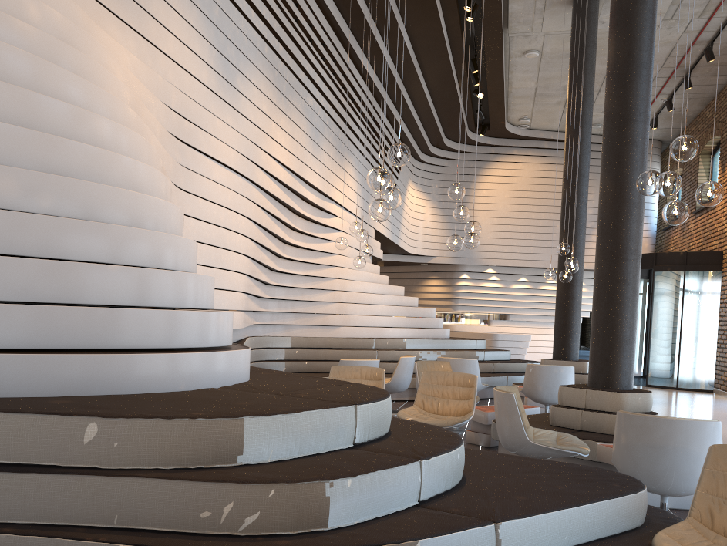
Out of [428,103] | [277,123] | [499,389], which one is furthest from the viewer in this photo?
[428,103]

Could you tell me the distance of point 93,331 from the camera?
2.73 m

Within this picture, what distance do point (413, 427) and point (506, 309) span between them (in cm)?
1643

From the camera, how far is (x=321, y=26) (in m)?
9.43

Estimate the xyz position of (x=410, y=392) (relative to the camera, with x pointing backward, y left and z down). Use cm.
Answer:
(-1008, -71, 180)

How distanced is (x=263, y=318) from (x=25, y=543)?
7.46m

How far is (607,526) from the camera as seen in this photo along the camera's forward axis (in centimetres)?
273

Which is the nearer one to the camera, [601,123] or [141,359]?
[141,359]

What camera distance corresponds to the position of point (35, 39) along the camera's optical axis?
10.5ft

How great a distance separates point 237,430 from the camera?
2237 millimetres

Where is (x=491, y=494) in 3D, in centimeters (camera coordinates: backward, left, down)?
(-270, -52, 90)

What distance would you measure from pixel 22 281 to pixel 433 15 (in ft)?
30.4

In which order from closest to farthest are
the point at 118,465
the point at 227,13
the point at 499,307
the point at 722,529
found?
the point at 118,465, the point at 722,529, the point at 227,13, the point at 499,307

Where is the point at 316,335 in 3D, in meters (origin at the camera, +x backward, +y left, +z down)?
(-10.17, 0.71, 0.95)

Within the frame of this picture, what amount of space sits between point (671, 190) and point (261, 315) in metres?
6.00

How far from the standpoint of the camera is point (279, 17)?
24.4ft

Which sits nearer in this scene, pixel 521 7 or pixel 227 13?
pixel 227 13

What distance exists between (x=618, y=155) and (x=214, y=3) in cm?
359

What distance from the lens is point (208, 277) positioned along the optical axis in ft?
11.2

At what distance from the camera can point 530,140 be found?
1818 cm

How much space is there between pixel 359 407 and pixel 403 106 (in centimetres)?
1188

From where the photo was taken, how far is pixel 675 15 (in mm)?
11352

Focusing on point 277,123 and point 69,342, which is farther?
point 277,123
